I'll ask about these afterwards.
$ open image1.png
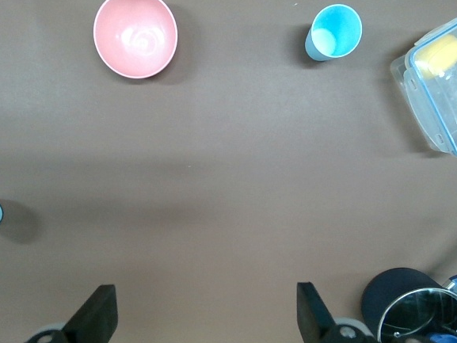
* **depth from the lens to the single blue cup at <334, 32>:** 52.7 cm
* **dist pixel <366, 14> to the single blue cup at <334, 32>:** 7.1 cm
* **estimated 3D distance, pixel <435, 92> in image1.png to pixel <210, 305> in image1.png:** 56.4 cm
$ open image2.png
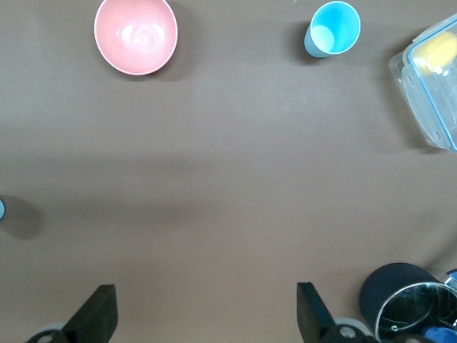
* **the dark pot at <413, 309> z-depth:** 59.5 cm
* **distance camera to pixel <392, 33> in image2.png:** 54.4 cm
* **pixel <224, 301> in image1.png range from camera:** 62.6 cm
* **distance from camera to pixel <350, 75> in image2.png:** 55.7 cm
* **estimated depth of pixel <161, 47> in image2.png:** 53.7 cm
